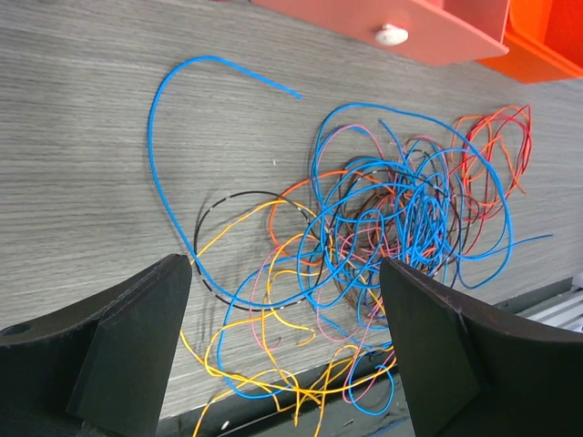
Farther one, pixel [52, 211] or pixel [438, 45]? Return JSON.

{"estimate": "pixel [438, 45]"}

Is pixel [319, 314] nearer than 5 inches to the camera or not? Return JSON.

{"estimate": false}

Roughly how far is pixel [52, 211] from pixel [438, 45] in the actual scene in inches? Round it. Return JSON.

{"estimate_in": 11}

How far away does pixel [351, 106] sit from the point where this was shot in inches? Round it. Return JSON.

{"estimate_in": 11}

How much is the distance from pixel [203, 209] to pixel [319, 314] in inches? Round it. Return JSON.

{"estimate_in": 5}

Pixel [203, 209] is how far from the camera in inches? Round it. Return JSON.

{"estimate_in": 9}

